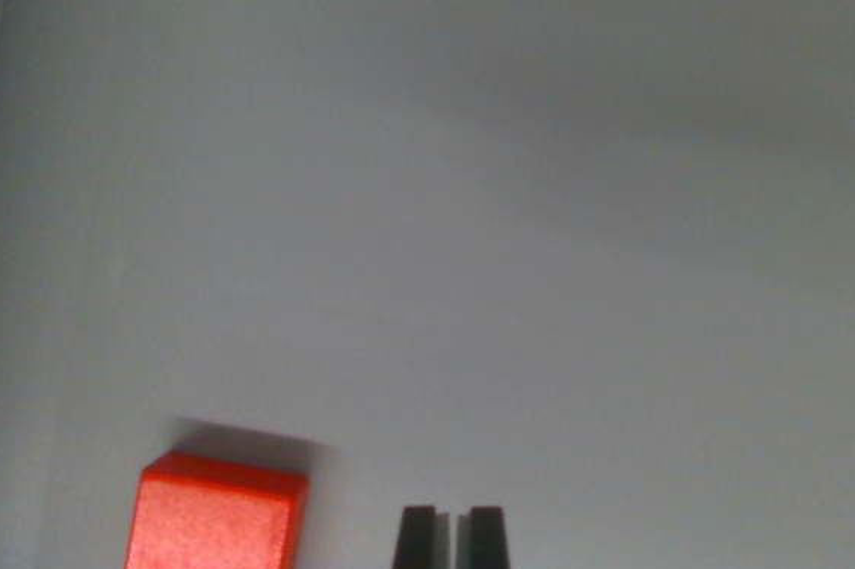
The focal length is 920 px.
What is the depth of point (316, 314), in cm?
28.1
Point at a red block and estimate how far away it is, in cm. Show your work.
Position in the image: (213, 518)
Opposite edges: (135, 512), (296, 540)
Size in pixels = sqrt((296 - 135)^2 + (540 - 512)^2) = 163 px
Actual size ≈ 4.6 cm
Depth = focal length * actual size / size in pixels = 920 * 4.6 / 163 = 26.0 cm
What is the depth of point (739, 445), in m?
0.276
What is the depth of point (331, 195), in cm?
27.9
